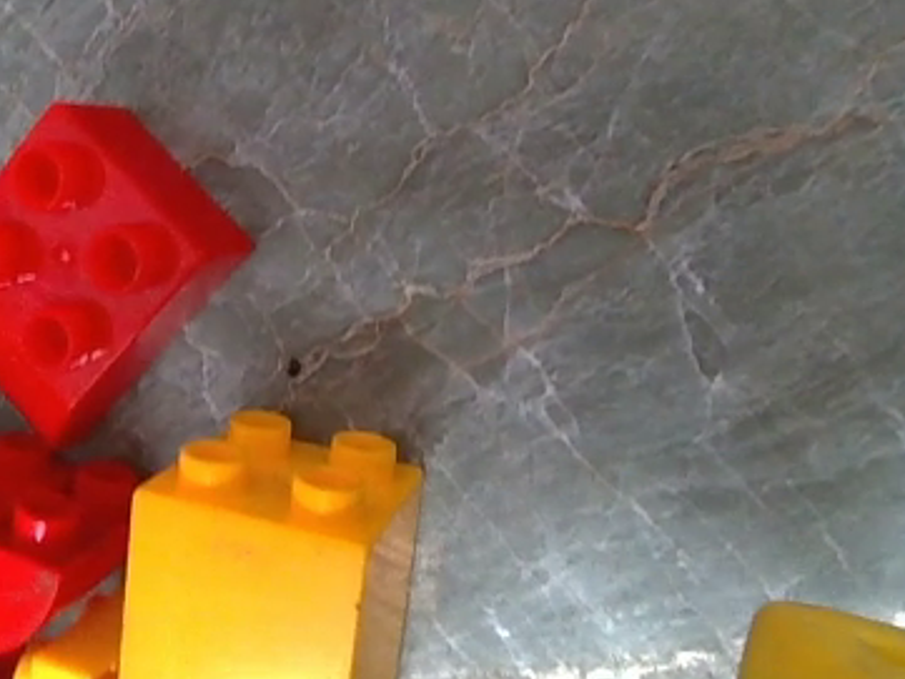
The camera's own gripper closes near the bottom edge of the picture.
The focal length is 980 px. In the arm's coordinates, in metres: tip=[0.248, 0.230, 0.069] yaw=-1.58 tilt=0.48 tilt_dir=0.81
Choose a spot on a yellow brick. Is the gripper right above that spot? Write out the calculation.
Yellow brick: pixel (264, 605)
Spot straight below the gripper: (429, 513)
Error right in the picture: about -0.016 m
Error up in the picture: about -0.008 m
Picture right, in the arm's axes = (cos(yaw), sin(yaw)) = (cos(-1.58), sin(-1.58)) = (-0.009, -1.000)
Picture up, in the arm's axes = (-sin(yaw), cos(yaw)) = (1.000, -0.009)
Move = error right * picture right + error up * picture up = -0.016 * (-0.009, -1.000) + (-0.008) * (1.000, -0.009) = (-0.008, 0.016) m
Target = tip + move = (0.248, 0.230) + (-0.008, 0.016) = (0.240, 0.246) m
Distance to move = sqrt((-0.008)^2 + 0.016^2) = 0.018 m
Lined up (within 0.02 m)? 0.018 < 0.02, so yes
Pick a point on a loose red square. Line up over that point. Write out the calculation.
Loose red square: pixel (86, 264)
Spot straight below the gripper: (429, 513)
Error right in the picture: about -0.047 m
Error up in the picture: about 0.032 m
Picture right, in the arm's axes = (cos(yaw), sin(yaw)) = (cos(-1.58), sin(-1.58)) = (-0.009, -1.000)
Picture up, in the arm's axes = (-sin(yaw), cos(yaw)) = (1.000, -0.009)
Move = error right * picture right + error up * picture up = -0.047 * (-0.009, -1.000) + 0.032 * (1.000, -0.009) = (0.032, 0.047) m
Target = tip + move = (0.248, 0.230) + (0.032, 0.047) = (0.280, 0.277) m
Distance to move = sqrt(0.032^2 + 0.047^2) = 0.057 m
Lined up already (within 0.02 m)? 0.057 >= 0.02, so no
